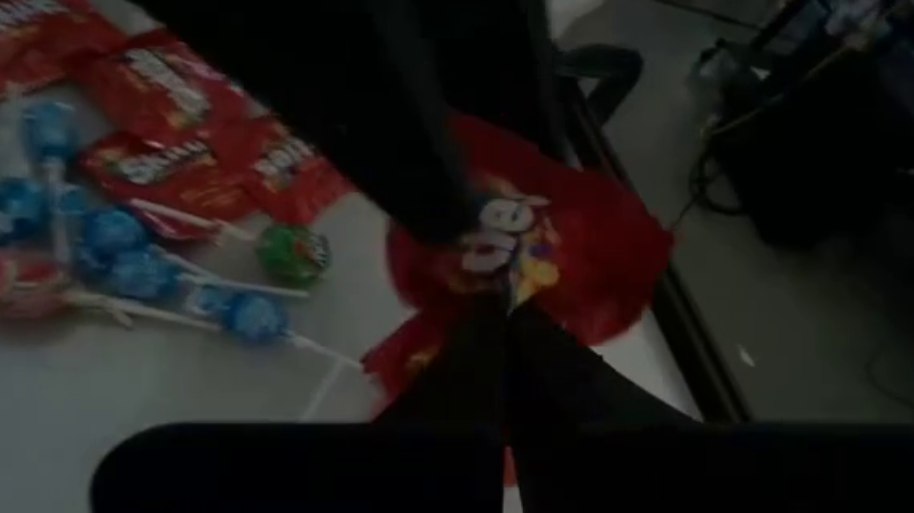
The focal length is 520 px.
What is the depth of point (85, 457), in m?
0.181
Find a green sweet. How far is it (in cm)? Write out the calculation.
Position in the image: (292, 250)
Edges: (256, 253), (328, 258)
Size in the image = √((328 − 256)² + (258 − 253)²) = 72 px
Physical size ≈ 3.2 cm
Depth = focal length × physical size / size in the image = 520 × 3.2 / 72 = 23.1 cm
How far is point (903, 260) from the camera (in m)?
2.313
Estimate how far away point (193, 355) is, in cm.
21.3
